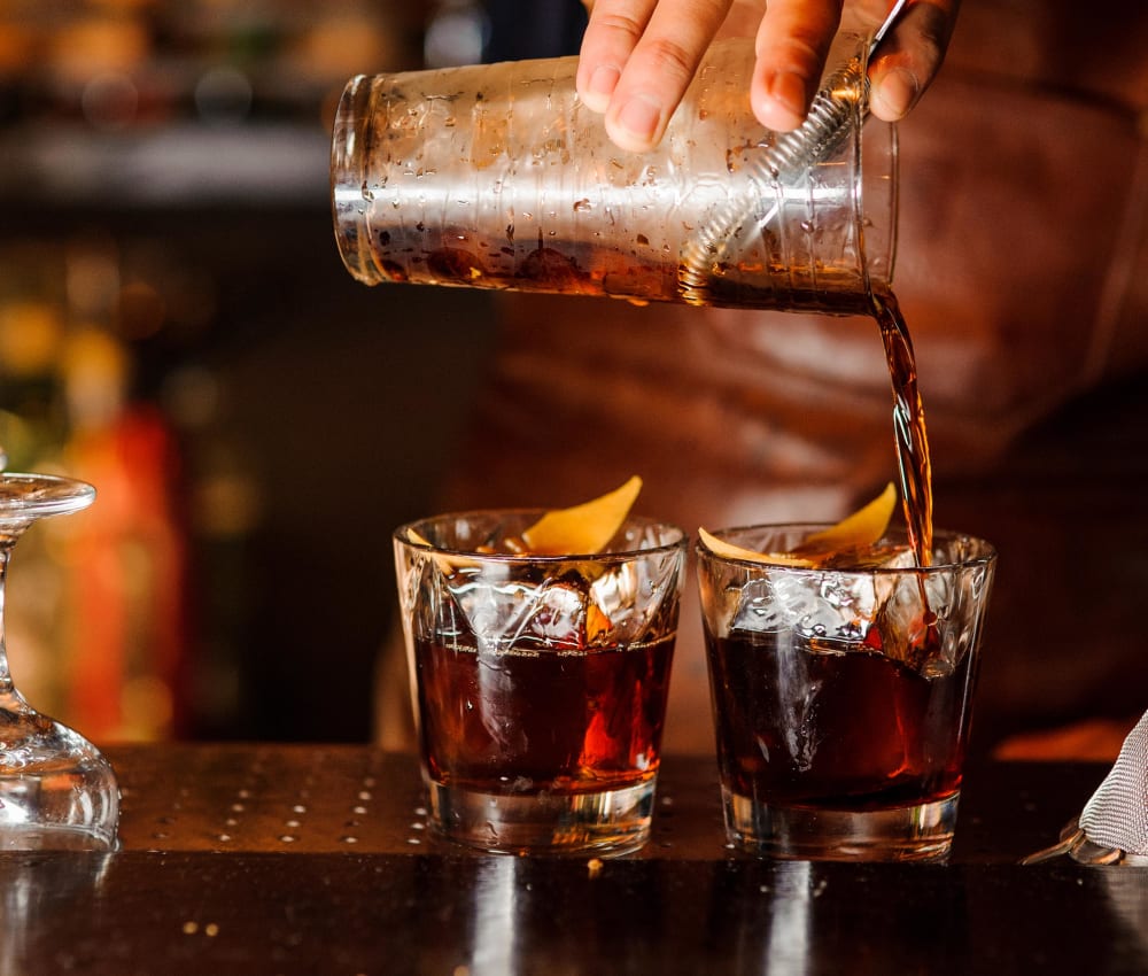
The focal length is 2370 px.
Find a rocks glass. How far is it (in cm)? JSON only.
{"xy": [538, 681], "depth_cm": 63.5}
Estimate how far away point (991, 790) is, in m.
0.715
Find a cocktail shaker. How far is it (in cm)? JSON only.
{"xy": [615, 203], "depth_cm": 66.6}
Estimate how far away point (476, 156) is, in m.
0.678
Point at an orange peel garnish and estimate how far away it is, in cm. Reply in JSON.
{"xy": [822, 540], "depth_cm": 68.4}
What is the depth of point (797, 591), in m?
0.625
